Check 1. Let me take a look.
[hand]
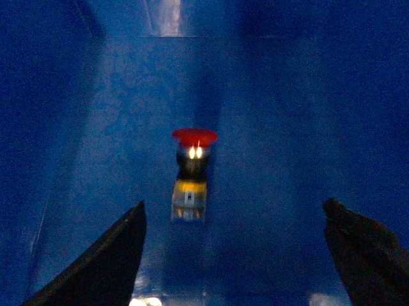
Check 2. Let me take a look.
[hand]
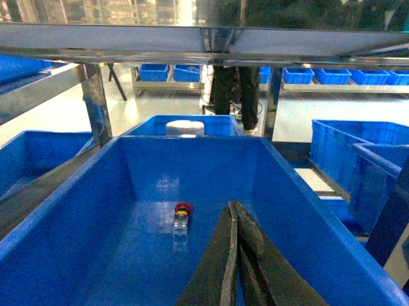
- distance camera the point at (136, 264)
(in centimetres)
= 46.8
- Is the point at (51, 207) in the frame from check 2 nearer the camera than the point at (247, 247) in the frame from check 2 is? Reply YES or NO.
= NO
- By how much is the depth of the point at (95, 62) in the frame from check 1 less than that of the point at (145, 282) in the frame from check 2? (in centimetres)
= 8.0
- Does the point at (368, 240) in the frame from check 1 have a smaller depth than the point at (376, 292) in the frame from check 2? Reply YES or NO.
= YES
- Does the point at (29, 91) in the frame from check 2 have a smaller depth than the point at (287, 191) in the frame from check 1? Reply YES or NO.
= NO
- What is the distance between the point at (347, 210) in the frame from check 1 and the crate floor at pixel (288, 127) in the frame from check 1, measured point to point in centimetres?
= 23.3
